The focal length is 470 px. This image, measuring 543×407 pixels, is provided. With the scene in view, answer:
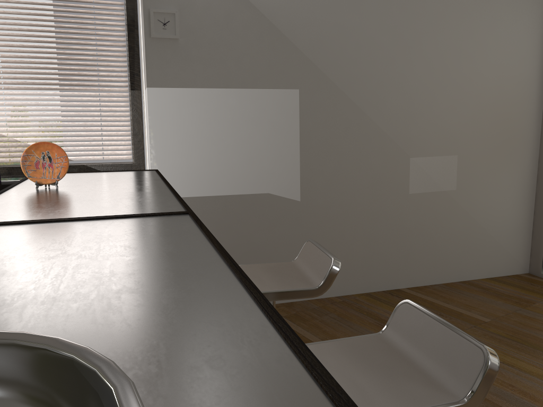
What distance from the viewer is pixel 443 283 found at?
415cm

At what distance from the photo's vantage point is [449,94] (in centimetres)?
388

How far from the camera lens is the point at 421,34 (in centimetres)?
372

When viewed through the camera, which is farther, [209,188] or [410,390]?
[209,188]

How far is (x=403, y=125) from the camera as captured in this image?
3796mm

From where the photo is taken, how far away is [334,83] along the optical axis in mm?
3565

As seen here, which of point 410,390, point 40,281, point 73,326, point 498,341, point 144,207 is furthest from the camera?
point 498,341

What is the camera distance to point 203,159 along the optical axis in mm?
3354

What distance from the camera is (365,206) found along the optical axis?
381 cm

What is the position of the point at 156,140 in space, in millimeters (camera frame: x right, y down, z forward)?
(-794, -436, 3237)

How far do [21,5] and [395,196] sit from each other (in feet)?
42.4

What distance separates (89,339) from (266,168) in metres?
2.98

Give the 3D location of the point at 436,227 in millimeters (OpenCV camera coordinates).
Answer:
(1421, 203, 4046)

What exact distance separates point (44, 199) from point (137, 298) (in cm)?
115

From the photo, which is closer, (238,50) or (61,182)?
(61,182)

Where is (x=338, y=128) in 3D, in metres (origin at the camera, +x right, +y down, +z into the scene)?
(0.52, -0.58, 3.63)

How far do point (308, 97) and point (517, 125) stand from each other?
1995mm

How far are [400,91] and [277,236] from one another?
1.51 metres

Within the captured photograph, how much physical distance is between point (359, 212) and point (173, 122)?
63.8 inches

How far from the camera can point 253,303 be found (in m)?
0.67

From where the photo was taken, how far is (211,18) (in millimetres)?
3224

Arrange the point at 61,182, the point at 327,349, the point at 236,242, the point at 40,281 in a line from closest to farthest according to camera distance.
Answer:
the point at 40,281 < the point at 327,349 < the point at 61,182 < the point at 236,242

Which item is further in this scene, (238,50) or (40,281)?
(238,50)
